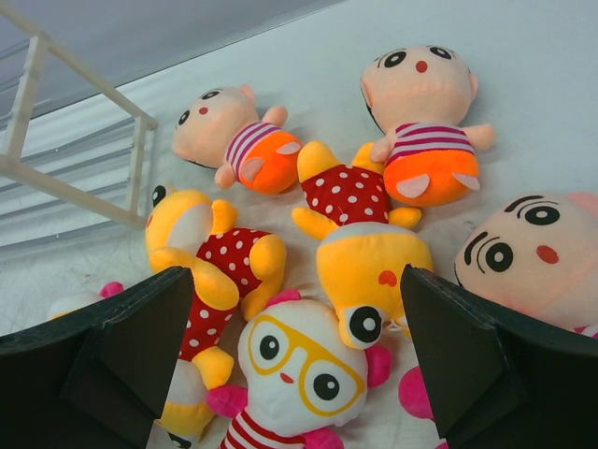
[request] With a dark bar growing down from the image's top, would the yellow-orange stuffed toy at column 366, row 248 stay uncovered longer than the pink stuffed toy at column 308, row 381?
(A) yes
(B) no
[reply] (B)
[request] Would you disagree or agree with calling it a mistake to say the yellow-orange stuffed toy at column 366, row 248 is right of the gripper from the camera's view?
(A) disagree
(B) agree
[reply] (A)
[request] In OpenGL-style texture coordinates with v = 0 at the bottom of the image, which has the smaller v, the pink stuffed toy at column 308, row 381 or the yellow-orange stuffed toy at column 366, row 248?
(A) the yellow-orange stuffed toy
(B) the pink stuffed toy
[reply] (B)
